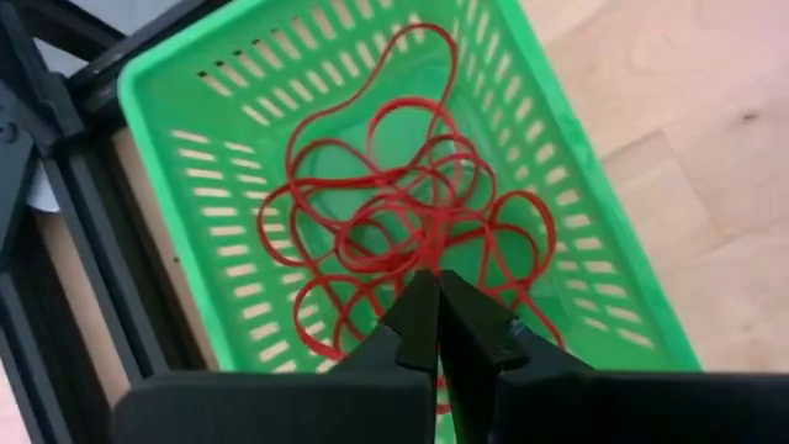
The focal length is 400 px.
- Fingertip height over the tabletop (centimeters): 4.5
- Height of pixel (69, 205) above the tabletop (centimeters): 1.7
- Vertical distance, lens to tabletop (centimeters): 15.6
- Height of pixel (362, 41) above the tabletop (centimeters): 2.4
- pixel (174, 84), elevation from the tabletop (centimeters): 4.8
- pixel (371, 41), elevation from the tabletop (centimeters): 2.2
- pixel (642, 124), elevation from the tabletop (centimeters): 0.0
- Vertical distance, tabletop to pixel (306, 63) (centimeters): 2.7
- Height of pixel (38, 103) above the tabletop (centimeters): 2.8
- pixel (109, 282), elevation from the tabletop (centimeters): 1.6
